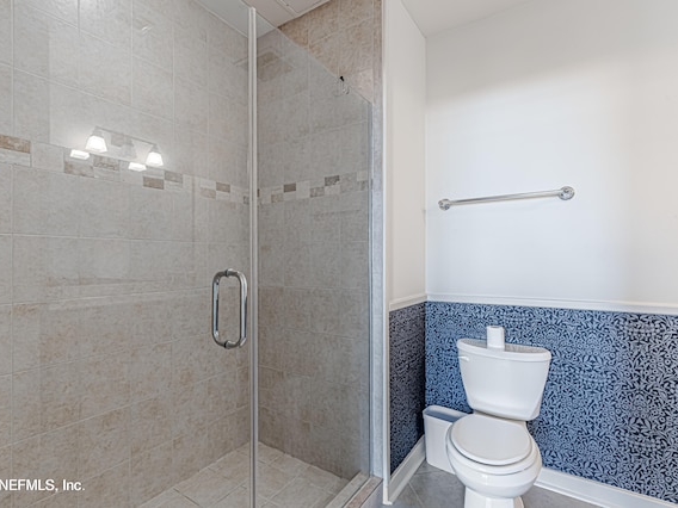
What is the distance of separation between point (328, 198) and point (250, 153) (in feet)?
1.44

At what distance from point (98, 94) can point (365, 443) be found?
1882 mm

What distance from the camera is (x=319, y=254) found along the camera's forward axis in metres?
1.62

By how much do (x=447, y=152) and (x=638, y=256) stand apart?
3.49 ft

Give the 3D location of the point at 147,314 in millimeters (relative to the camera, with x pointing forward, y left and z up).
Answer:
(1351, 746, -234)

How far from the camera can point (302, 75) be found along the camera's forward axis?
156 cm

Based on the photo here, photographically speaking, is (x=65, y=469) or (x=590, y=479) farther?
(x=590, y=479)

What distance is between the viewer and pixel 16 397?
1.15 meters

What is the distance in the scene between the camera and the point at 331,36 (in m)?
1.88

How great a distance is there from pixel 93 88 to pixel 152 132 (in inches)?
8.9

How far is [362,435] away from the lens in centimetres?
174

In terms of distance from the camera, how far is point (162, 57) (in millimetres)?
1434

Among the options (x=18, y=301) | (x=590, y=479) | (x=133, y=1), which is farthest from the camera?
(x=590, y=479)

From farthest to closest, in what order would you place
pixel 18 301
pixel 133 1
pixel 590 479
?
pixel 590 479 > pixel 133 1 > pixel 18 301

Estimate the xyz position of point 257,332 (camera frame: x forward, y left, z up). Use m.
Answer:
(1.37, 0.32, -0.31)

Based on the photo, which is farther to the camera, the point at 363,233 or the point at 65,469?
the point at 363,233

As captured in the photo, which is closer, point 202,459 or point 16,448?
point 16,448

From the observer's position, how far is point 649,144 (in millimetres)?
1617

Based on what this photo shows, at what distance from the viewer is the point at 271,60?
1.43m

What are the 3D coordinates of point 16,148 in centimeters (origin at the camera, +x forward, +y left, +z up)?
(114, 107, 35)

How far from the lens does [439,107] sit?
212cm

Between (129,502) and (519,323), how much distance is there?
76.9 inches

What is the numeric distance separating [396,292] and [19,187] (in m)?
1.58
